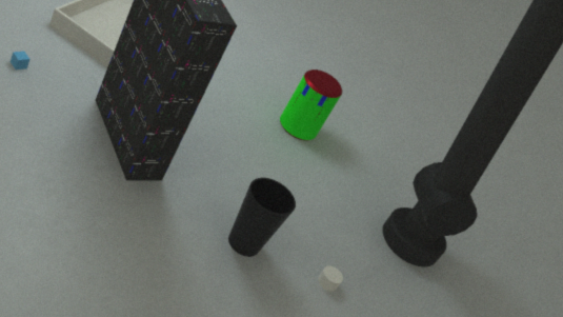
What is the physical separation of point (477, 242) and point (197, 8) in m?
0.70

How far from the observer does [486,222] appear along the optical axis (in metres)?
1.50

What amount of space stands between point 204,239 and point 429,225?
0.36m

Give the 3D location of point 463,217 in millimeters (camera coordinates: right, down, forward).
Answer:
(281, 91, 1257)

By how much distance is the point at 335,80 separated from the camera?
1.41m

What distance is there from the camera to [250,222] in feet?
3.65

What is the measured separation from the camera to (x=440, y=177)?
1246 mm

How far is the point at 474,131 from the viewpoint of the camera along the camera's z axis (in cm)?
117.5

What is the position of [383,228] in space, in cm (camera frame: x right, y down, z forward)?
(16.8, 11.4, 133.7)

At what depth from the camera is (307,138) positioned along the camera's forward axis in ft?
4.70

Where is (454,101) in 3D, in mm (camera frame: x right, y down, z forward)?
(385, -127, 1807)

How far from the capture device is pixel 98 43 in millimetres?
1329

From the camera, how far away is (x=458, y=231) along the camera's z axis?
127.7 cm

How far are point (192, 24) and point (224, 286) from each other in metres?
0.36

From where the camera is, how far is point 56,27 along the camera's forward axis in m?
1.35

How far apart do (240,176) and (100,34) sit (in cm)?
37.2
